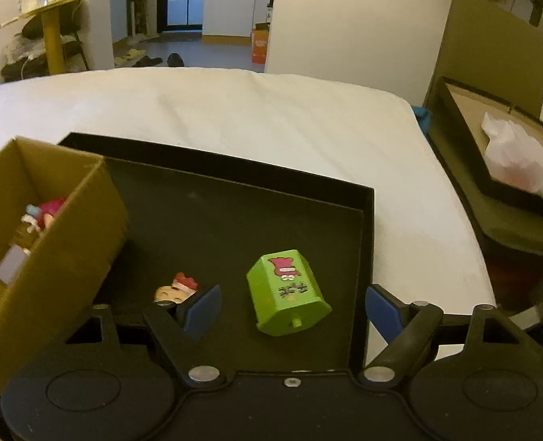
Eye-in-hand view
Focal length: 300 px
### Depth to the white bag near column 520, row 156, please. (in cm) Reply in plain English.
Estimated at 35.8 centimetres.

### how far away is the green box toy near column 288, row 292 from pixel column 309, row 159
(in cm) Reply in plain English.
Around 22.8 centimetres.

